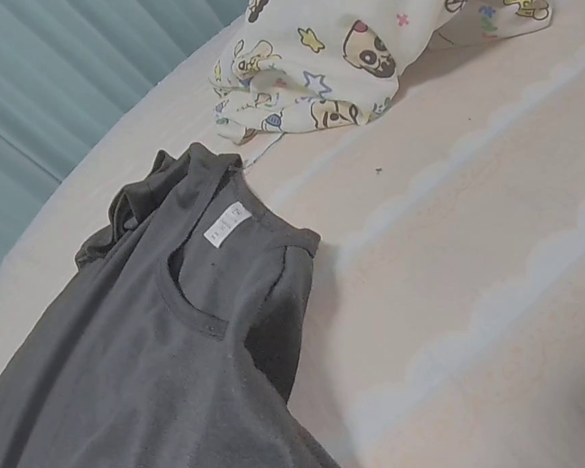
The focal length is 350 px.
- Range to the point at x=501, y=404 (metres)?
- Around 0.087 metres
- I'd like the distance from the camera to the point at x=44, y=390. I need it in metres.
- Around 0.255 metres
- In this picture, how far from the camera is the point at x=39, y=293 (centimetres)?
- Around 47.2 centimetres
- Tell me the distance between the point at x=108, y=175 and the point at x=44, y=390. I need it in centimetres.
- Around 45.8 centimetres
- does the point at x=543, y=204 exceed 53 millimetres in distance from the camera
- Yes
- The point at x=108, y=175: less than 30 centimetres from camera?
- No
